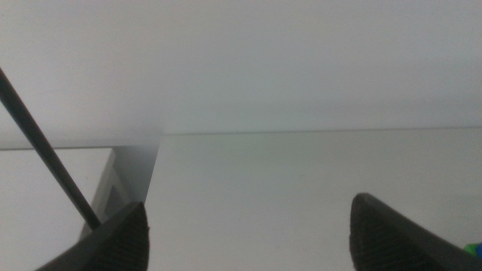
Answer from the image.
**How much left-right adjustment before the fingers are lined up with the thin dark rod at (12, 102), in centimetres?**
Left: 23.6 centimeters.

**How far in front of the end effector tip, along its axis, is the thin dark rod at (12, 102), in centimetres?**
Roughly 24.0 centimeters.

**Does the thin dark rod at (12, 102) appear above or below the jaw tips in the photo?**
Above.

